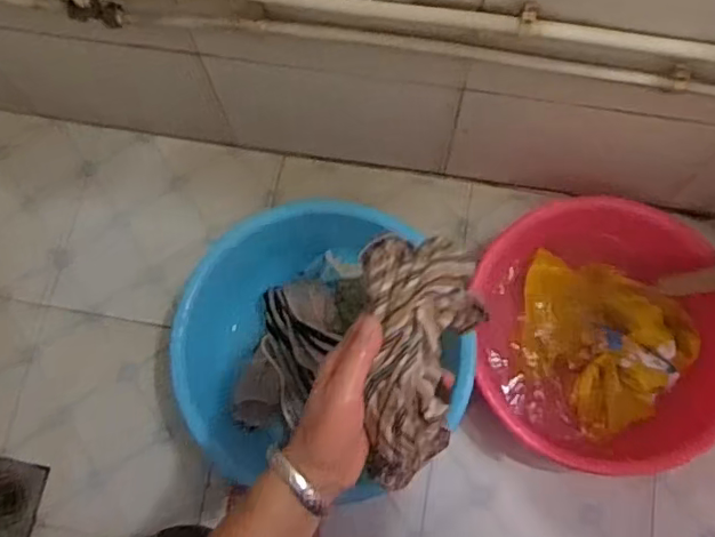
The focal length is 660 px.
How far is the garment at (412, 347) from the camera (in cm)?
48.1
